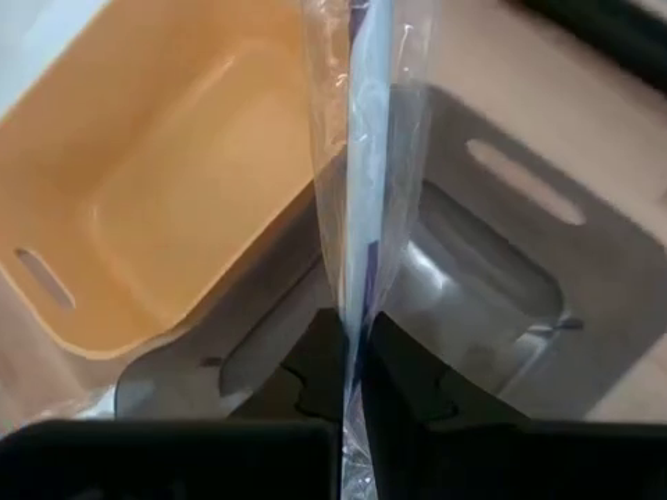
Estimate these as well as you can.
From this vantage point, how far off is the orange bin seen at (143, 224)?
[A] 11 inches
[B] 7 inches
[A] 11 inches
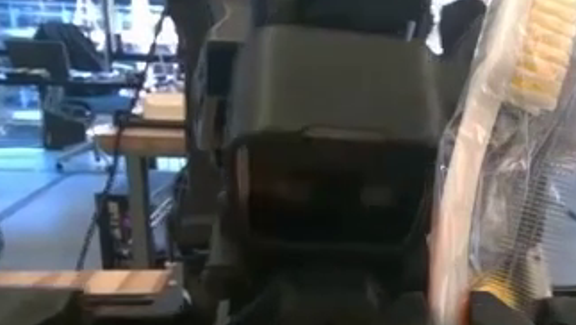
From this vantage point, how far off is the toothbrush seen at (514, 90)?
[A] 4 inches
[B] 3 inches
[C] 2 inches
[A] 4 inches
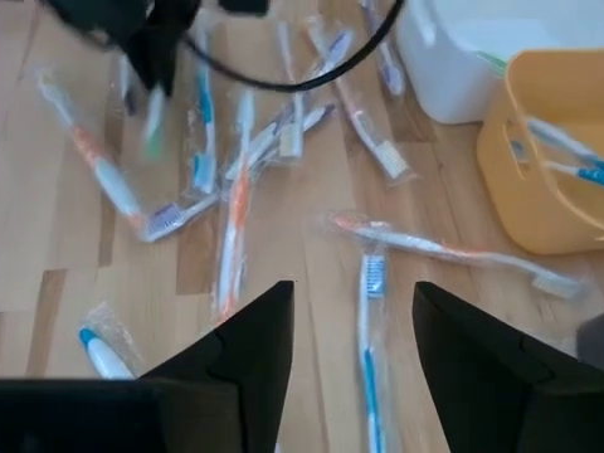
From this vantage point, how far off is pixel (248, 151)?
[A] 5 inches
[B] 12 inches
[C] 7 inches
[B] 12 inches
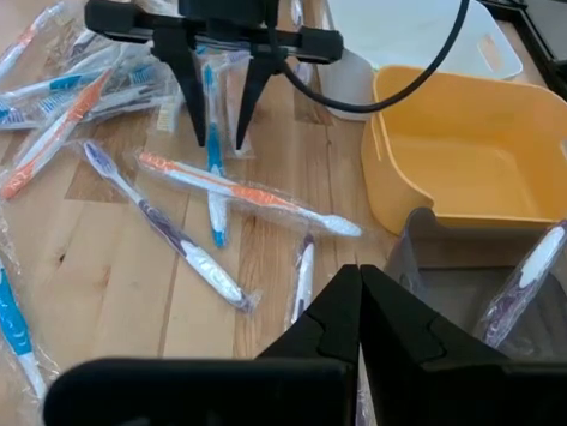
From this vantage point, how far off is pixel (453, 180)?
[A] 7 inches
[B] 32 inches
[C] 15 inches
[D] 68 inches
[C] 15 inches
